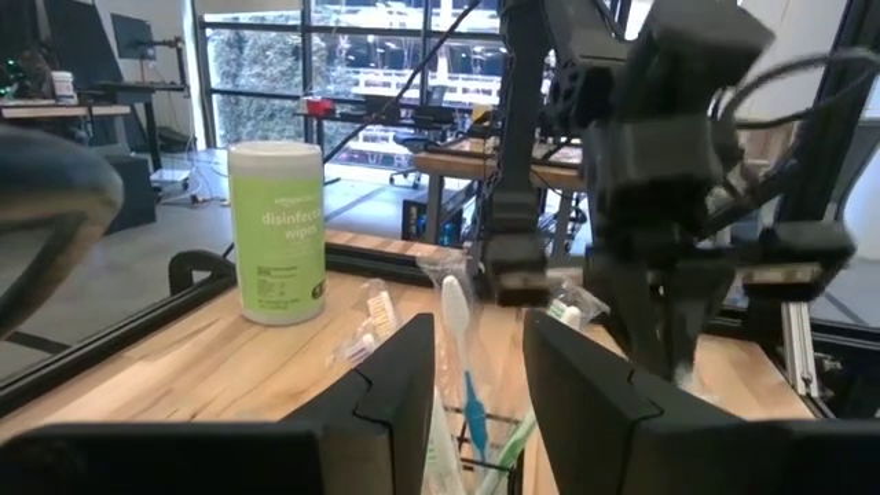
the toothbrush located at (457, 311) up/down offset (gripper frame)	down: 0.06 m
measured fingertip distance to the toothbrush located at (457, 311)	0.13 m
